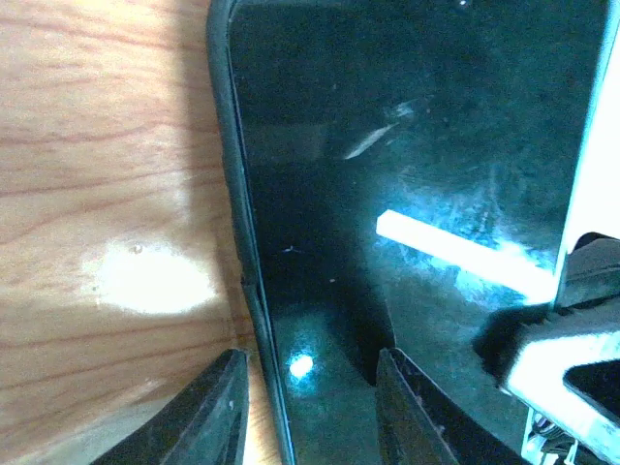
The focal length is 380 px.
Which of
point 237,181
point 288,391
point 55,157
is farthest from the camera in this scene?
point 288,391

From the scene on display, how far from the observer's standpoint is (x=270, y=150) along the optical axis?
0.265 feet

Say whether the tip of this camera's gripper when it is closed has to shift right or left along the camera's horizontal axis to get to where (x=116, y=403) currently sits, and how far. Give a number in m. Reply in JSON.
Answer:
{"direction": "left", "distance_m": 0.041}

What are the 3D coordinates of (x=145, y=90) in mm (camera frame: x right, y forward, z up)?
(-28, 65, 25)

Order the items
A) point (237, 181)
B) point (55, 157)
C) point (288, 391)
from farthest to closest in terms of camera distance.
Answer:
1. point (288, 391)
2. point (237, 181)
3. point (55, 157)

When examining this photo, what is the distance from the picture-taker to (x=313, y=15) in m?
0.075

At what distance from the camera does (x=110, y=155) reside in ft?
0.211

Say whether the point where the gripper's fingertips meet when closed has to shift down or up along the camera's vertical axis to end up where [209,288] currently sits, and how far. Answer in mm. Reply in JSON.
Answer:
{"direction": "up", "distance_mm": 22}

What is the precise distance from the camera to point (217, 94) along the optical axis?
7.2cm

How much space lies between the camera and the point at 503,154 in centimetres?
9.9

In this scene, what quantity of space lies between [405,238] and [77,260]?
73 mm

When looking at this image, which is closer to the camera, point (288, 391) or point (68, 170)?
point (68, 170)

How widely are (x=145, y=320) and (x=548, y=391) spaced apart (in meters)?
0.102

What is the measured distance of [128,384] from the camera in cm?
7.8

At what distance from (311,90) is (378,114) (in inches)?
0.66

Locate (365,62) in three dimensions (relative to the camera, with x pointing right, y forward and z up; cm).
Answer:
(1.3, 8.2, 3.7)

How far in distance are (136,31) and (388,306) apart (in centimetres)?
8.4

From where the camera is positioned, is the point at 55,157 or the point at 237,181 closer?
the point at 55,157

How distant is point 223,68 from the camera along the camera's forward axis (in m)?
0.071

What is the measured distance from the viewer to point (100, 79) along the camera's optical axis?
0.060m

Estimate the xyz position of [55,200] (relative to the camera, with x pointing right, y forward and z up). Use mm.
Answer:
(-40, 60, 5)

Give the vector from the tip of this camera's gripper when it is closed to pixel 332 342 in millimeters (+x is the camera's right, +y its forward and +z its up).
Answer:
(6, 6, 6)

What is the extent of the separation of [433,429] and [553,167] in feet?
0.277

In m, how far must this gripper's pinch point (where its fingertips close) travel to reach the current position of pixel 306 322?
0.013

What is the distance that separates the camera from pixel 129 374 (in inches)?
3.07
